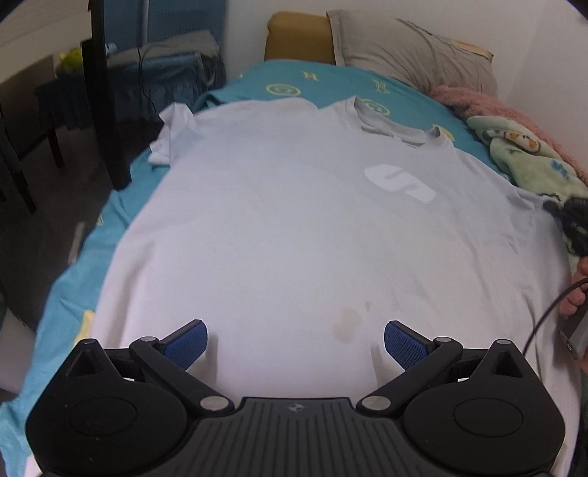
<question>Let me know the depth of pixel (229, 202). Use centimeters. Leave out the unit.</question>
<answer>25.1</answer>
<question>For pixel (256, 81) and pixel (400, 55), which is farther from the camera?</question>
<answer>pixel (400, 55)</answer>
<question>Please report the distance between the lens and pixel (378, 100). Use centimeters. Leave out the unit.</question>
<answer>59.5</answer>
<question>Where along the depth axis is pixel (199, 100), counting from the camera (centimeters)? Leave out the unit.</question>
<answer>47.2</answer>
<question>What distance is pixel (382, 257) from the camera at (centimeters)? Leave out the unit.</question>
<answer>23.3</answer>
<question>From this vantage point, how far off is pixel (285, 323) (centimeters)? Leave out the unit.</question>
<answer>18.6</answer>
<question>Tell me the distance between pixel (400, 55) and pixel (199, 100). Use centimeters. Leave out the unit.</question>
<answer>68.1</answer>
